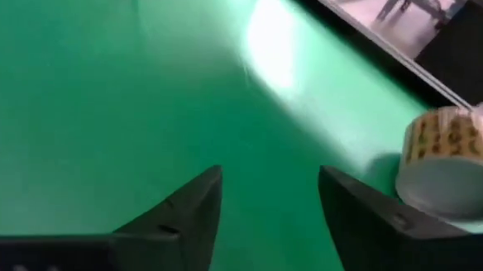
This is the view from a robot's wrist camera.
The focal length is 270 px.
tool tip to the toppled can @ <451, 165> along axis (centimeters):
6.6
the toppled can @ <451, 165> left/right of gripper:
right
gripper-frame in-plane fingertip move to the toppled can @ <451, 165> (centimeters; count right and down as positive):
[12.6, 2.8]
